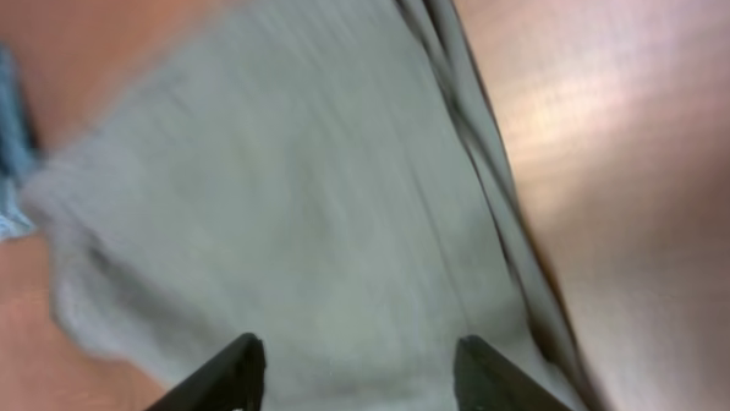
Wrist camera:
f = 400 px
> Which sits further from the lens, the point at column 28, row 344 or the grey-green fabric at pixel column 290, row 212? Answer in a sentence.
From the camera's viewpoint, the farther of the grey-green fabric at pixel column 290, row 212 and the point at column 28, row 344 is the point at column 28, row 344.
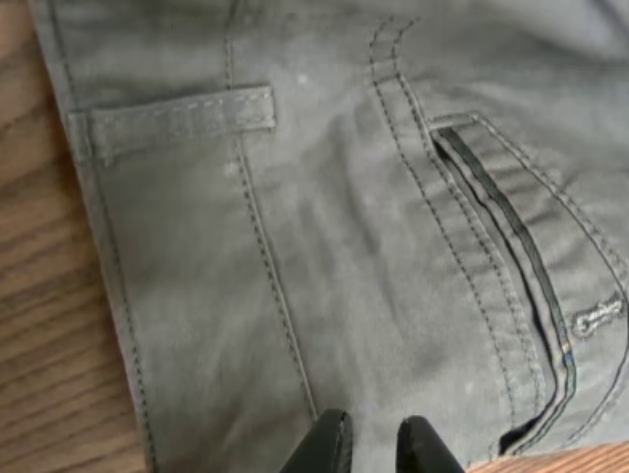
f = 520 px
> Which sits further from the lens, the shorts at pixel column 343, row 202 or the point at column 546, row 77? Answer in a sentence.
From the camera's viewpoint, the farther of the point at column 546, row 77 and the shorts at pixel column 343, row 202 is the point at column 546, row 77.
